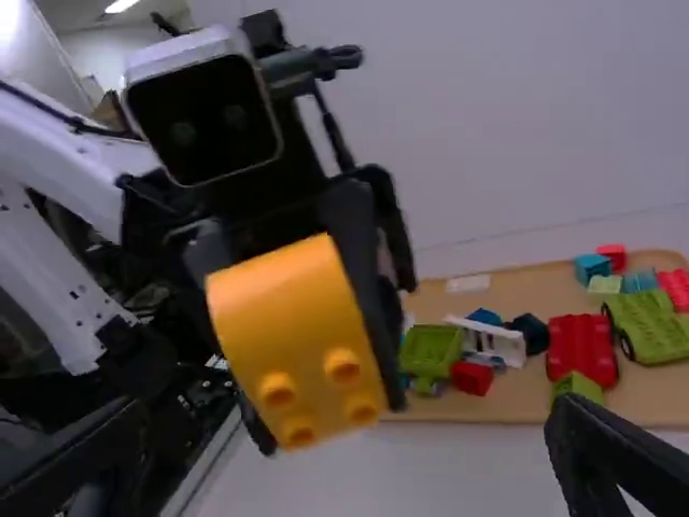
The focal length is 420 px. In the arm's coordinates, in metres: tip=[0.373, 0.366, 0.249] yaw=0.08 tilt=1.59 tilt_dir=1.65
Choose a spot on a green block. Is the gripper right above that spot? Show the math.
Green block: pixel (431, 347)
Spot straight below the gripper: (348, 418)
Offset right in the picture ≈ 0.013 m
Offset up in the picture ≈ 0.332 m
Picture right, in the arm's axes = (cos(yaw), sin(yaw)) = (cos(0.08), sin(0.08)) = (0.997, 0.080)
Picture up, in the arm's axes = (-sin(yaw), cos(yaw)) = (-0.080, 0.997)
Move = offset right × picture right + offset up × picture up = 0.013 × (0.997, 0.080) + 0.332 × (-0.080, 0.997) = (-0.014, 0.332) m
Target = tip + move = (0.373, 0.366) + (-0.014, 0.332) = (0.359, 0.698) m
Distance to move = √((-0.014)² + 0.332²) = 0.332 m
Lined up (within 0.02 m)? 0.332 ≥ 0.02, so no
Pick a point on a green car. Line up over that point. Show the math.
Green car: pixel (651, 324)
Spot straight below the gripper: (348, 418)
Offset right in the picture ≈ 0.227 m
Offset up in the picture ≈ 0.283 m
Picture right, in the arm's axes = (cos(yaw), sin(yaw)) = (cos(0.08), sin(0.08)) = (0.997, 0.080)
Picture up, in the arm's axes = (-sin(yaw), cos(yaw)) = (-0.080, 0.997)
Move = offset right × picture right + offset up × picture up = 0.227 × (0.997, 0.080) + 0.283 × (-0.080, 0.997) = (0.204, 0.300) m
Target = tip + move = (0.373, 0.366) + (0.204, 0.300) = (0.577, 0.666) m
Distance to move = √(0.204² + 0.300²) = 0.363 m
Lined up already (within 0.02 m)? 0.363 ≥ 0.02, so no
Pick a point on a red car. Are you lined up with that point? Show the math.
Red car: pixel (581, 347)
Spot straight below the gripper: (348, 418)
Offset right in the picture ≈ 0.155 m
Offset up in the picture ≈ 0.274 m
Picture right, in the arm's axes = (cos(yaw), sin(yaw)) = (cos(0.08), sin(0.08)) = (0.997, 0.080)
Picture up, in the arm's axes = (-sin(yaw), cos(yaw)) = (-0.080, 0.997)
Move = offset right × picture right + offset up × picture up = 0.155 × (0.997, 0.080) + 0.274 × (-0.080, 0.997) = (0.133, 0.286) m
Target = tip + move = (0.373, 0.366) + (0.133, 0.286) = (0.506, 0.652) m
Distance to move = √(0.133² + 0.286²) = 0.315 m
Lined up (within 0.02 m)? 0.315 ≥ 0.02, so no
